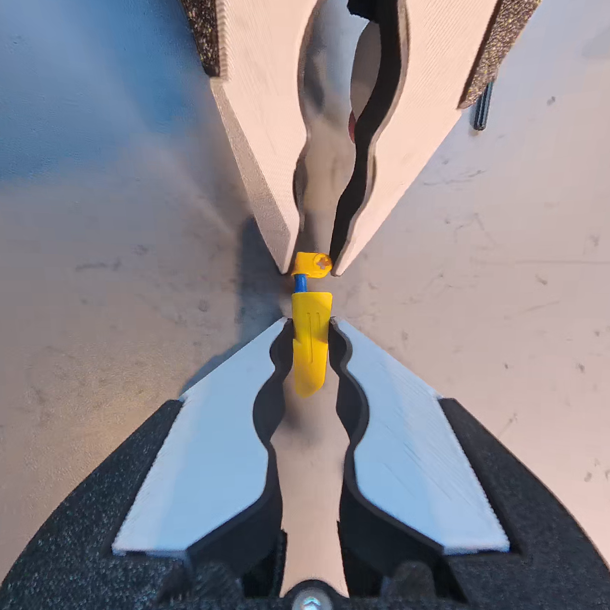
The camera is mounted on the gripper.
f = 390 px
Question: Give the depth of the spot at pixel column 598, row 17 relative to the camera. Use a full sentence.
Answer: From the viewpoint of this photo, the spot at pixel column 598, row 17 is 0.209m away.

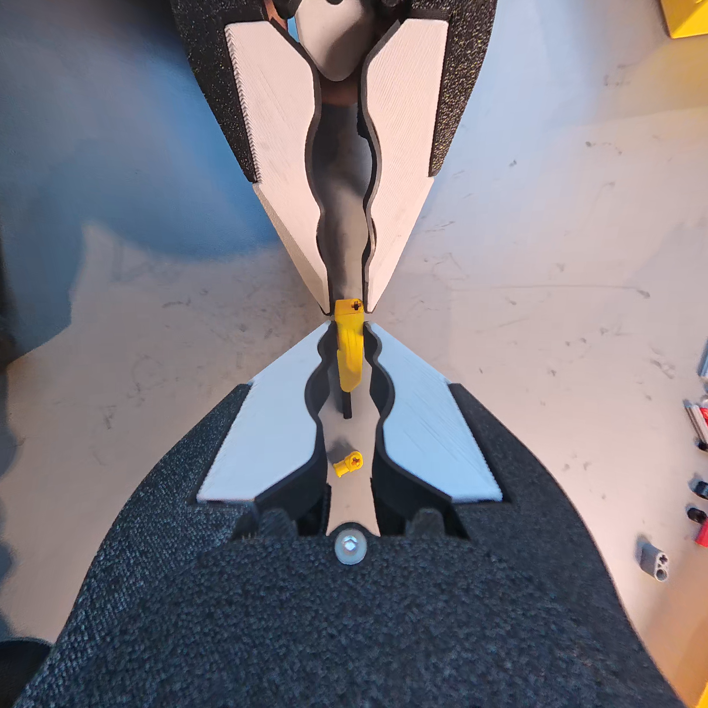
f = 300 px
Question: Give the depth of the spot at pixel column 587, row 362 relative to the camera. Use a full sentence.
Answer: From the viewpoint of this photo, the spot at pixel column 587, row 362 is 0.175m away.

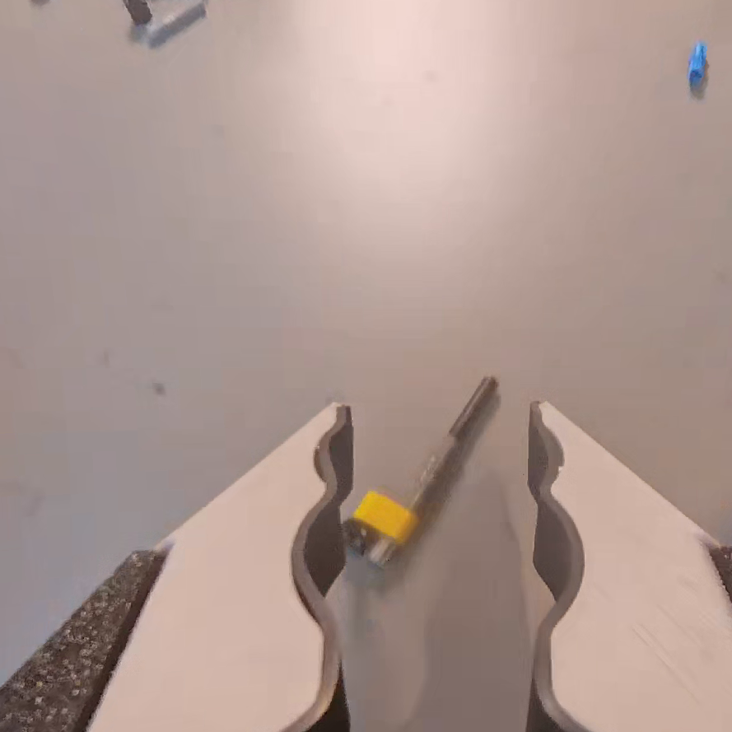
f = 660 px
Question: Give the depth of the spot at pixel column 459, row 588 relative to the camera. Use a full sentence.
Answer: From the viewpoint of this photo, the spot at pixel column 459, row 588 is 0.161m away.

